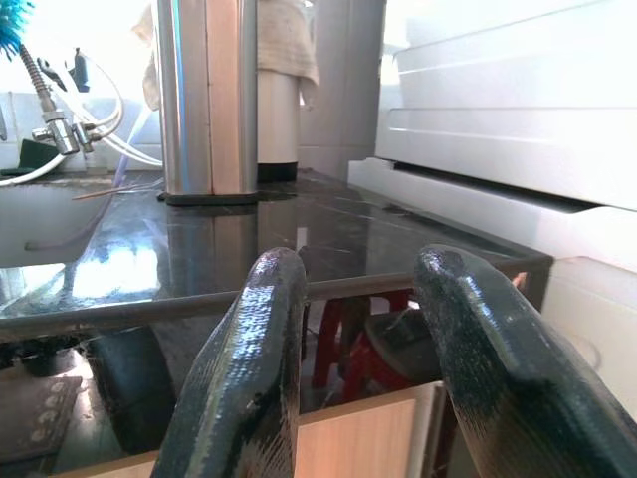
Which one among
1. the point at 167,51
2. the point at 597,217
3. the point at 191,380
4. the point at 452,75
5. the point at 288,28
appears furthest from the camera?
the point at 288,28

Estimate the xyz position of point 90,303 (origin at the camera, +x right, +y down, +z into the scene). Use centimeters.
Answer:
(-13.1, 4.0, 22.9)

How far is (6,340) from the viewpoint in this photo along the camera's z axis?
8.24 inches

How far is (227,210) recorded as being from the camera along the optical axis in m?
0.47

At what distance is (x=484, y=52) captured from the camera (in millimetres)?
459

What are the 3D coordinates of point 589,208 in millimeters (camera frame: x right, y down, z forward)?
(260, -24, 367)

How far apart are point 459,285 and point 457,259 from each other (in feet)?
0.03

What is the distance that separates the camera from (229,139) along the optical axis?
0.46 meters

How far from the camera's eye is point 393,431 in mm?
356

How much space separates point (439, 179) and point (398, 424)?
0.34m

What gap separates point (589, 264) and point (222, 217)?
0.36 metres

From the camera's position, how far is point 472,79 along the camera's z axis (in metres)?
0.48

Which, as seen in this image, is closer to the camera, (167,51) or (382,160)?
(167,51)

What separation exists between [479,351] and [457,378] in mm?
14

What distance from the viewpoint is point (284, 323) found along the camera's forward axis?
0.07m

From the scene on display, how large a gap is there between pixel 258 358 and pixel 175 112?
44.0 cm

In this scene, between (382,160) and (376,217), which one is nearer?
(376,217)

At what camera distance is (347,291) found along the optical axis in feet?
0.91

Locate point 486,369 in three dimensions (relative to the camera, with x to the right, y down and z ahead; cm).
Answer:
(2.8, 2.2, 6.4)

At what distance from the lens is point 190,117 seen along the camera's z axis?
0.44 metres

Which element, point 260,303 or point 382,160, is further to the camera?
point 382,160

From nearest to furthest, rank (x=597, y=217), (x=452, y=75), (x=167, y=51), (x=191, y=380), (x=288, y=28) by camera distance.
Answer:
1. (x=191, y=380)
2. (x=597, y=217)
3. (x=167, y=51)
4. (x=452, y=75)
5. (x=288, y=28)

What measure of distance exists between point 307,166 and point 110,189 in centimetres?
41.3
